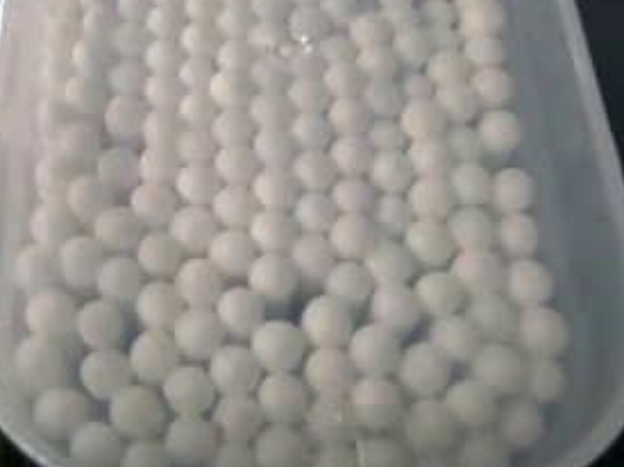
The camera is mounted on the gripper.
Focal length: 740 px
**Give the depth of point 128,184 relative to the camera.**
81 millimeters.

**Locate any white swab heads with one point. Write "not visible" for anything that's not in the picture.**
307,148

